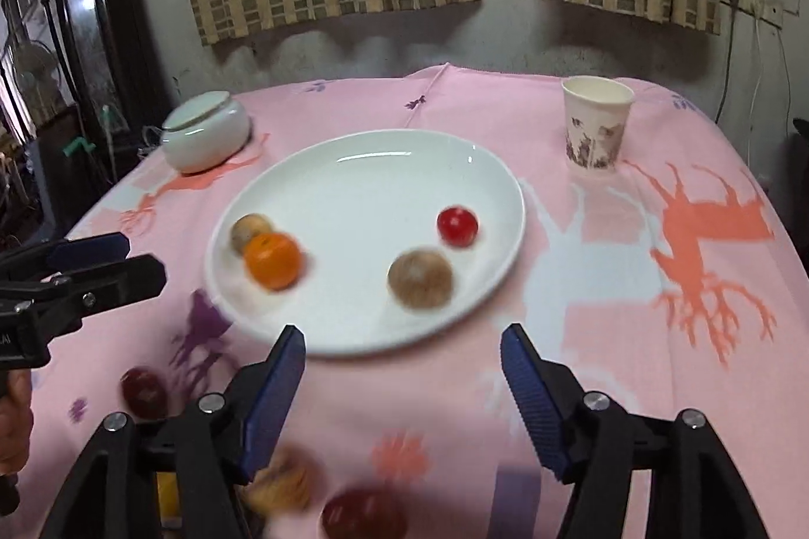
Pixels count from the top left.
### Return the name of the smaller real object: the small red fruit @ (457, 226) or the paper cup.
the small red fruit

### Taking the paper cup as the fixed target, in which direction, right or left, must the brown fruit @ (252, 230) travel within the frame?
right

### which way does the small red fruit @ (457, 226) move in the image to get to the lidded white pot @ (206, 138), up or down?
up

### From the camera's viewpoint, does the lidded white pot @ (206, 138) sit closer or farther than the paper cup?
farther

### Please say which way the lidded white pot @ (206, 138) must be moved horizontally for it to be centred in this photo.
right

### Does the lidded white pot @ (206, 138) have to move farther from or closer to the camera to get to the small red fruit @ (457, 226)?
closer

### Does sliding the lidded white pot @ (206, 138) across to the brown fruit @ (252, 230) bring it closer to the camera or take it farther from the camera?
closer

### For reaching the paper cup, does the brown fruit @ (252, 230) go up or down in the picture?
up

